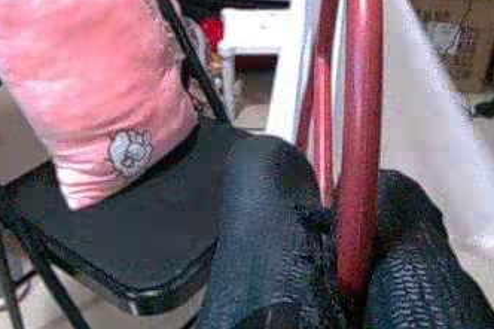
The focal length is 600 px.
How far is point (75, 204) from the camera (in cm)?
87.7
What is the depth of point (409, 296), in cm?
6.2
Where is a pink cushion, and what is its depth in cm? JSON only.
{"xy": [69, 21], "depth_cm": 78.8}
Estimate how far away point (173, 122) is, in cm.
95.8
